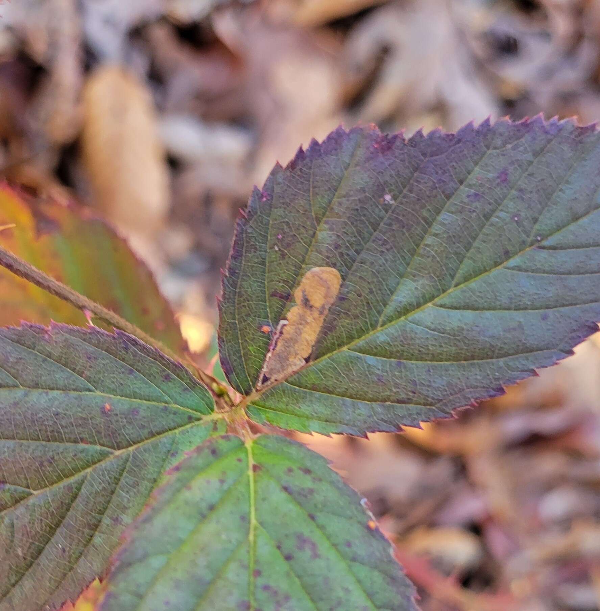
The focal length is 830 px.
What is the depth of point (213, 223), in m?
0.21
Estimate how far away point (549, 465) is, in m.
0.20
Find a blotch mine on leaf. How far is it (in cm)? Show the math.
Location: (300, 324)
Endpoints: (259, 388), (331, 268)
Apparent span = √((331 - 259)² + (388 - 268)²) = 140 px
Actual span ≈ 1.7 cm
Distance = focal length × actual span / apparent span = 830 × 1.7 / 140 = 10.1 cm
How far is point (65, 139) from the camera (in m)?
0.19
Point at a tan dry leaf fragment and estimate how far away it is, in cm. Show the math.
Location: (124, 153)
Endpoints: (107, 65), (144, 252)
Apparent span = √((144 - 107)² + (252 - 65)²) = 191 px
Actual span ≈ 4.4 cm
Distance = focal length × actual span / apparent span = 830 × 4.4 / 191 = 19.1 cm
